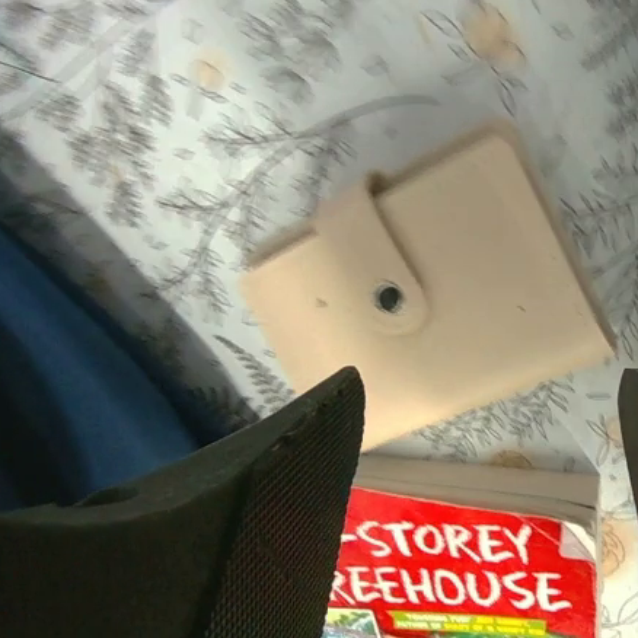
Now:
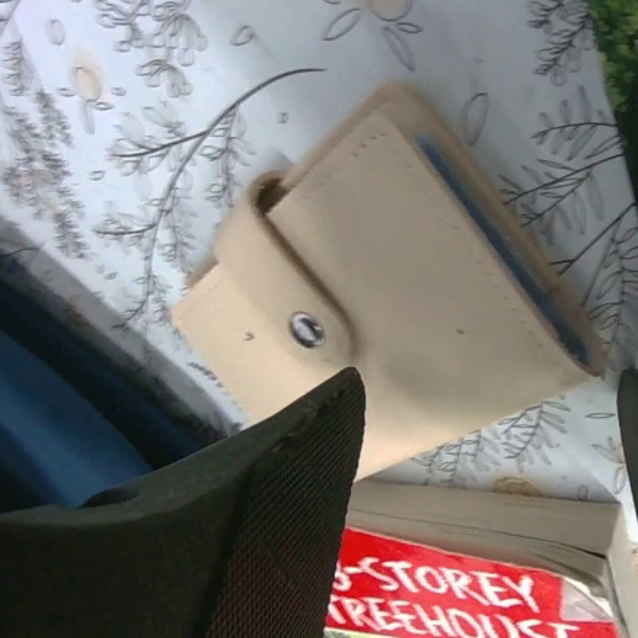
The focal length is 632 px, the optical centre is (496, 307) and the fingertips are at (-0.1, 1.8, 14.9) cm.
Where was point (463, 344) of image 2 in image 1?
[521, 319]
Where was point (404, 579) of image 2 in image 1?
[400, 541]
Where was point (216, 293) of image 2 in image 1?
[299, 263]
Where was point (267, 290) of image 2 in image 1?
[360, 262]
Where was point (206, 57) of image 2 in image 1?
[337, 77]
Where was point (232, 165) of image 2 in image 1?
[330, 163]
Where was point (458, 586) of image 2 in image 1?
[455, 543]
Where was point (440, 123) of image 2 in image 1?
[526, 154]
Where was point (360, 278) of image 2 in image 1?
[445, 260]
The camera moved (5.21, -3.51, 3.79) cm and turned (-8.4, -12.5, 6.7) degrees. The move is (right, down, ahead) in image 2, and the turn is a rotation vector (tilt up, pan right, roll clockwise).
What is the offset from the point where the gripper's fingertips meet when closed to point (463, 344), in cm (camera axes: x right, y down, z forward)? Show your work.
Same point in image 1: (521, 319)
Lens distortion: small
With the camera's turn undone = (521, 319) rotated by (8.4, 12.5, -6.7) degrees = (659, 213)
Shift in x = 659 − 463 = 196 px
Pixels from centre = 659 − 496 = 163 px
Depth = (focal length × move right − pixels from centre × move ahead) / shift = (632 × 5.21 − 163 × 3.79) / 196 = (3292.72 − 617.77) / 196 = 2674.95 / 196 = 13.6 cm
Right of the camera = (x − centre x) × depth / focal length = (463 − 496) × 13.6 / 632 = -0.7 cm
Down from the camera = (y − centre y) × depth / focal length = (344 − 307) × 13.6 / 632 = 0.8 cm
From the fingertips = (right, down, depth) − fingertips = (-0.7, 0.8, 13.6) − (-0.1, 1.8, 14.9) = (-0.6, -1.0, -1.3) cm
If I closed now, would that point be between the fingertips? maybe
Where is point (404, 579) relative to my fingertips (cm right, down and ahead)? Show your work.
Same point in image 1: (400, 541)
Lens distortion: small
With the camera's turn undone = (400, 541) rotated by (8.4, 12.5, -6.7) degrees = (561, 441)
Shift in x = 561 − 404 = 157 px
Pixels from centre = 561 − 496 = 65 px
Depth = (focal length × move right − pixels from centre × move ahead) / shift = (632 × 5.21 − 65 × 3.79) / 157 = (3292.72 − 246.35) / 157 = 3046.37 / 157 = 19.4 cm
Right of the camera = (x − centre x) × depth / focal length = (404 − 496) × 19.4 / 632 = -2.8 cm
Down from the camera = (y − centre y) × depth / focal length = (579 − 307) × 19.4 / 632 = 8.3 cm
From the fingertips = (right, down, depth) − fingertips = (-2.8, 8.3, 19.4) − (-0.1, 1.8, 14.9) = (-2.7, 6.5, 4.5) cm
If I closed now, would that point be between the fingertips? no
